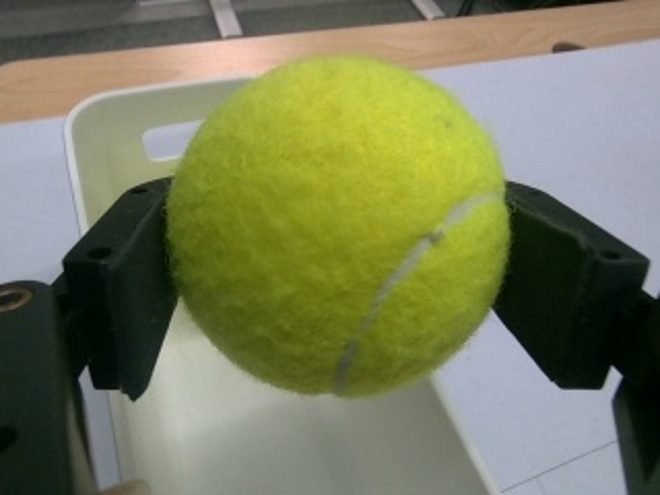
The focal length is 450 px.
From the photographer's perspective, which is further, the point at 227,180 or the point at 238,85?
the point at 238,85

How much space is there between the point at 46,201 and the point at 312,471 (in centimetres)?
21.6

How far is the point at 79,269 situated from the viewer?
6.5 centimetres

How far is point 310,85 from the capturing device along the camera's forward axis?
6.3 centimetres

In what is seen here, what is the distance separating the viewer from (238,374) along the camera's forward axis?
218 mm

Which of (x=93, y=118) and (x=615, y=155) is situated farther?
(x=615, y=155)

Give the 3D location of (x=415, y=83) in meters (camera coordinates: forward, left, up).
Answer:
(0.067, -0.013, 0.024)

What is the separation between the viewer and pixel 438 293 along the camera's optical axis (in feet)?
0.208

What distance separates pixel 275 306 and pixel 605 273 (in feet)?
0.162

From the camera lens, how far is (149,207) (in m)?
0.080

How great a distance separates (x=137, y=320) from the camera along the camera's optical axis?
7.2 centimetres

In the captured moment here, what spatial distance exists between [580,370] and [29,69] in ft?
1.380

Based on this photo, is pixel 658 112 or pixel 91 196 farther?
pixel 658 112

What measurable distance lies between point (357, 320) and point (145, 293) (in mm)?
38

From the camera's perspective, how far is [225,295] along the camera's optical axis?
6.4 cm

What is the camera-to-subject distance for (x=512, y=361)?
252 millimetres

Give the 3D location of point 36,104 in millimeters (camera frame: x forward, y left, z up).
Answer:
(324, 223, 109)

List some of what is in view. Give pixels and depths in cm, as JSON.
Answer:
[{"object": "yellow-green tennis ball", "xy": [339, 221], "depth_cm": 5.8}, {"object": "white rectangular bin", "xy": [112, 133], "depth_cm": 20.1}]
